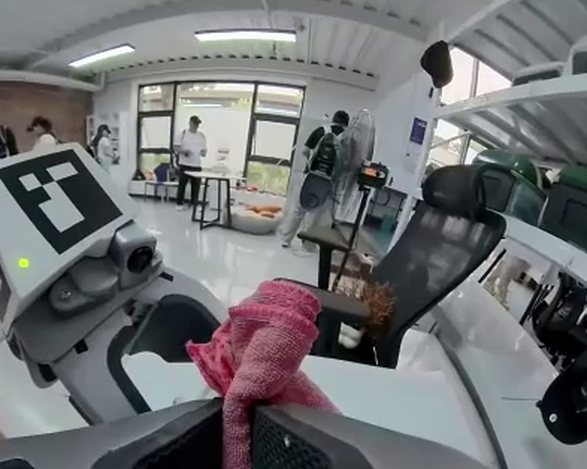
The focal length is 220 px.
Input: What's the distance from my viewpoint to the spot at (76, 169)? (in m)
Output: About 0.09 m from the camera.
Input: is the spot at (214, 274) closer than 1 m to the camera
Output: no
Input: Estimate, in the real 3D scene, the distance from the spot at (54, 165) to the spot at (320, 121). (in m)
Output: approx 4.53 m
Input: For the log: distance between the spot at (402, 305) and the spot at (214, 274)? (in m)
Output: Somewhere around 1.77 m.
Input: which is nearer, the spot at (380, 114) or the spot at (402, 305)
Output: The spot at (402, 305) is closest.
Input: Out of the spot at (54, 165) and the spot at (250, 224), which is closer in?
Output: Looks like the spot at (54, 165).
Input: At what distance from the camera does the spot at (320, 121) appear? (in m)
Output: Roughly 4.11 m from the viewpoint.
